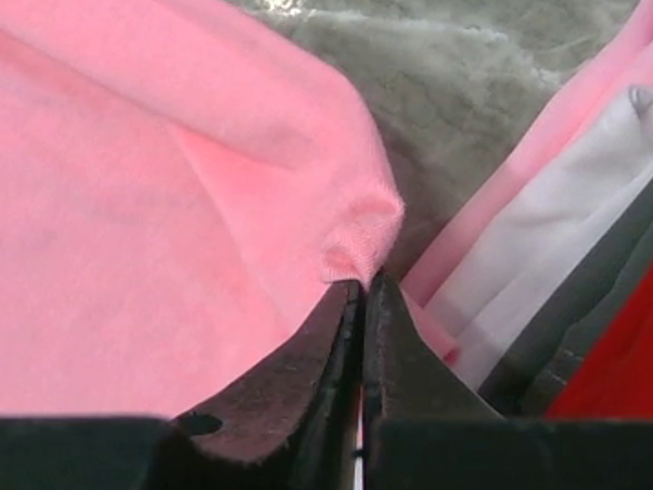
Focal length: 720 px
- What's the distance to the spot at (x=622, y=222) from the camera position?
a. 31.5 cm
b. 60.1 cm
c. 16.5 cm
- c.
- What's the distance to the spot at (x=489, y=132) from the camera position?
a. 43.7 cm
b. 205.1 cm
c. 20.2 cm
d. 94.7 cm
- c.
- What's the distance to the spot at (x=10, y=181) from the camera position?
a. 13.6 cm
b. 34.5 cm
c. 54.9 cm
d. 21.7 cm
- d.
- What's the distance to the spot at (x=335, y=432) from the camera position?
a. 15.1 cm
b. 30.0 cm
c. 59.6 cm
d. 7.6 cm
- d.
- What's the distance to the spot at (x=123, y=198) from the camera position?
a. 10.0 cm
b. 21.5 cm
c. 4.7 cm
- b.
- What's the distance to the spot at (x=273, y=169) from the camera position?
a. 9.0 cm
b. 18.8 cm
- b.
